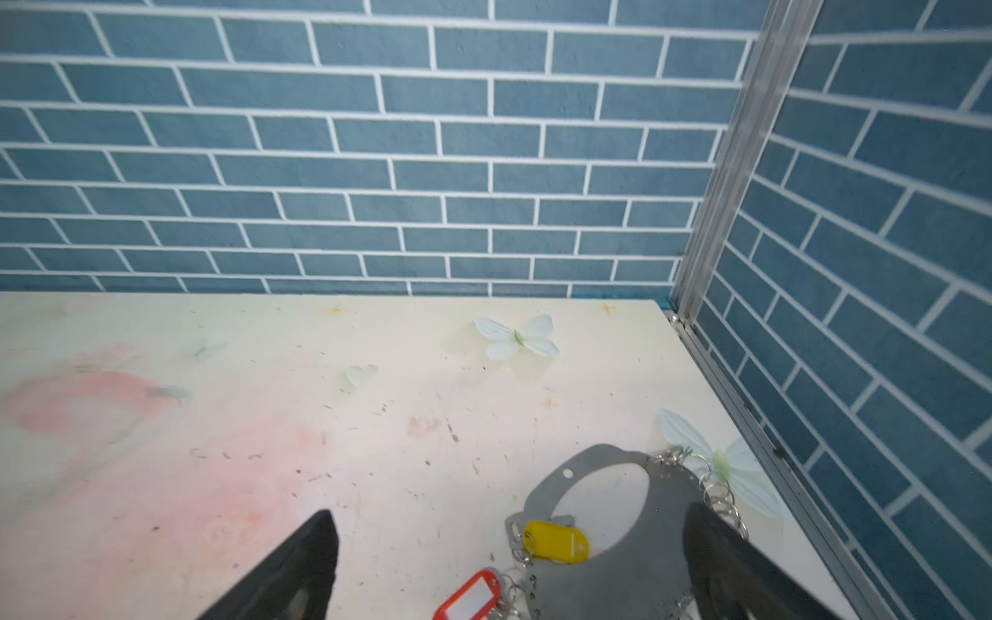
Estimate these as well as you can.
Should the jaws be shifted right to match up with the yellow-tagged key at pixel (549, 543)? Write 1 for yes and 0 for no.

1

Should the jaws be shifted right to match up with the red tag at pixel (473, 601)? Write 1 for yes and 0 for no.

0

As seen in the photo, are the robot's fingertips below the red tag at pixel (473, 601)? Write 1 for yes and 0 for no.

0.

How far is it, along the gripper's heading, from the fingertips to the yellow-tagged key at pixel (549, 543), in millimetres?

About 99 mm.

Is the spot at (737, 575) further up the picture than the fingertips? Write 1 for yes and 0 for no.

0.

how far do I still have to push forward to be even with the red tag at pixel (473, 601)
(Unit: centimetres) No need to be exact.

About 7 cm.

